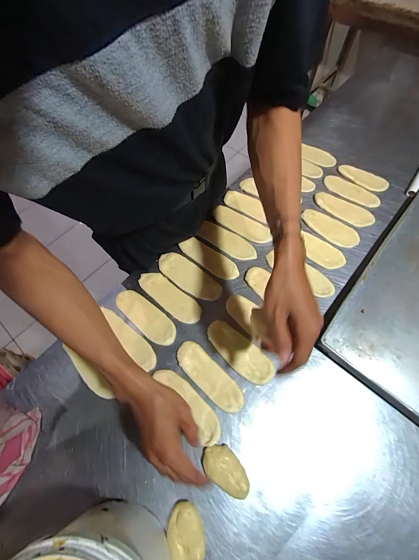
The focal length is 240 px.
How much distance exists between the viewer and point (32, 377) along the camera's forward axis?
0.481 meters

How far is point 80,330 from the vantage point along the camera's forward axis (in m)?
0.331

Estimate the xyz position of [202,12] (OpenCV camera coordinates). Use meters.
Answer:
(-0.005, -0.217, 0.194)

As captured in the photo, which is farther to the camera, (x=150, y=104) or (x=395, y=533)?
(x=395, y=533)

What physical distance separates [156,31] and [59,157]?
0.137m

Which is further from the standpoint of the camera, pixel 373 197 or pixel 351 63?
pixel 351 63

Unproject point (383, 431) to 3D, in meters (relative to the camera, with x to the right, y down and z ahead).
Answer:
(0.316, 0.275, 0.433)

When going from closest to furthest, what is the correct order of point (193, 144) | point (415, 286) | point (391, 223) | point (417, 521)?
point (193, 144), point (417, 521), point (415, 286), point (391, 223)

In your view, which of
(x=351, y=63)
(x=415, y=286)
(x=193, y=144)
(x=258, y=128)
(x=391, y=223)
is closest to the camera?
(x=193, y=144)

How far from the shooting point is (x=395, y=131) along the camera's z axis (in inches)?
32.45

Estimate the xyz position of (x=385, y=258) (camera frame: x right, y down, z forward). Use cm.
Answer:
(43.0, -5.3, 58.0)

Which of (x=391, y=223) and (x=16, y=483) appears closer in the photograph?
(x=16, y=483)

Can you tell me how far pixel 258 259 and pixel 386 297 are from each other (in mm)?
294

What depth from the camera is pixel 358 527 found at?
1.244 ft

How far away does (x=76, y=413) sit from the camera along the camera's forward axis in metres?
0.448

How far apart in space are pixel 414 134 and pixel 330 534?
108.8 centimetres

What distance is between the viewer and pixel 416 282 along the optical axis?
1.817 ft

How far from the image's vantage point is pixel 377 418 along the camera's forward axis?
44.1 cm

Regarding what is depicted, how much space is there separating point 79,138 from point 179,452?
1.259ft

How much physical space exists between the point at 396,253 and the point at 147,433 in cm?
67.2

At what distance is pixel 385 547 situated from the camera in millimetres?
370

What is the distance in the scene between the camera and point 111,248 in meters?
0.459

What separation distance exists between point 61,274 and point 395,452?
62.9cm
